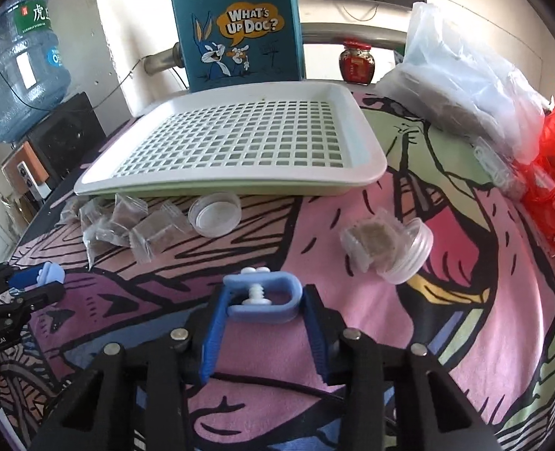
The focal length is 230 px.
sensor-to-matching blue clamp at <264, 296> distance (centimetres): 12
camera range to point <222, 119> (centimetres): 29
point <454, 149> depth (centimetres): 22
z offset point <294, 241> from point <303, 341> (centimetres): 5
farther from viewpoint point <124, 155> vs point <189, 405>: point <124, 155>
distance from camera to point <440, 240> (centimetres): 14
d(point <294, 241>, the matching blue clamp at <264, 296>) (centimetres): 5
